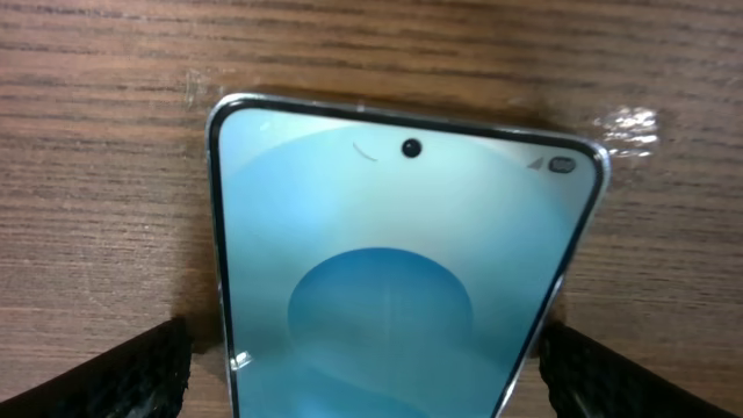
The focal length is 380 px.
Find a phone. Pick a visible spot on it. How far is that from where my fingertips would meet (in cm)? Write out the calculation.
Where the fingertips would meet: at (368, 343), depth: about 9.5 cm
Phone: at (401, 218), depth: about 7.5 cm
Ahead = object depth - fingertip depth = 7.5 - 9.5 = -2.0 cm
Right of the fingertips: about 0.7 cm
Down from the fingertips: about -3.2 cm
Total distance = sqrt(ahead^2 + right^2 + down^2) = sqrt((-2.0)^2 + 0.7^2 + (-3.2)^2) = 3.8 cm
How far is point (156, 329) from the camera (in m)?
0.084
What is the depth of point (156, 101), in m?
0.068
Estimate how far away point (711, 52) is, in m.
0.065
